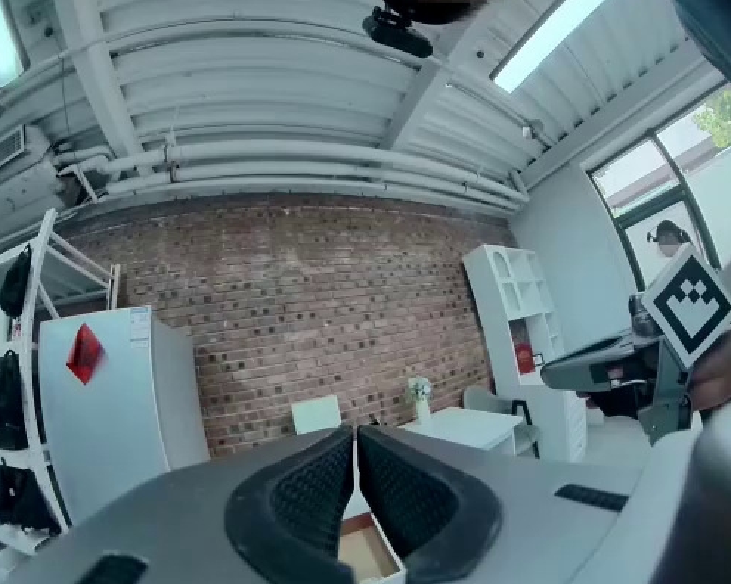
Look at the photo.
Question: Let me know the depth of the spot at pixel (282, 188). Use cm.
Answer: 150.4cm

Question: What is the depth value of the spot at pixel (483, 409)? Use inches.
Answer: 58.4in

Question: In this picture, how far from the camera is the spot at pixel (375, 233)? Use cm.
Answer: 173.0cm

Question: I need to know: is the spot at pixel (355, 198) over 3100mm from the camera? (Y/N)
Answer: N

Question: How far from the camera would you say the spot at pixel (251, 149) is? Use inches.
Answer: 42.7in

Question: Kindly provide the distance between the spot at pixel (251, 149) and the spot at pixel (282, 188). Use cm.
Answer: 42.7cm

